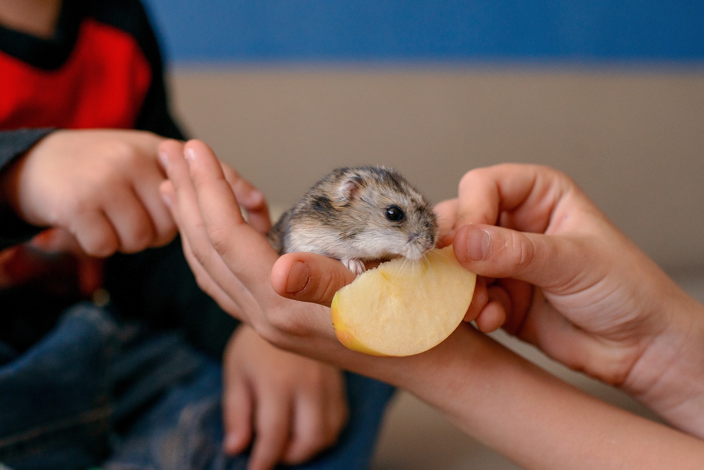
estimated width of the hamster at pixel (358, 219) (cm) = 4.5
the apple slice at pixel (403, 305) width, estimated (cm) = 3.7
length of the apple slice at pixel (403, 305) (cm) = 5.7
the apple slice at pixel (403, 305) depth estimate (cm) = 30.4
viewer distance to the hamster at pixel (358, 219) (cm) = 34.2
